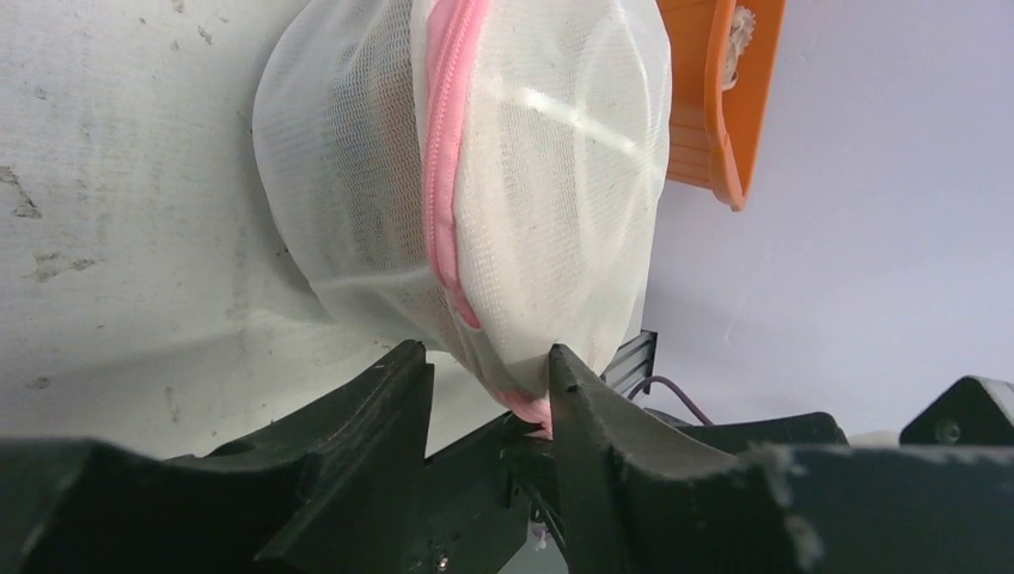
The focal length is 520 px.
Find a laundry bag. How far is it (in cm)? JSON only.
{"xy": [463, 116], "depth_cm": 10.7}
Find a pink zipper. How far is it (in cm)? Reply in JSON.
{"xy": [459, 29], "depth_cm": 10.4}
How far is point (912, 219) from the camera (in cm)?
57.3
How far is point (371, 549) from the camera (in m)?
0.09
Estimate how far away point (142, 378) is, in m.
0.17
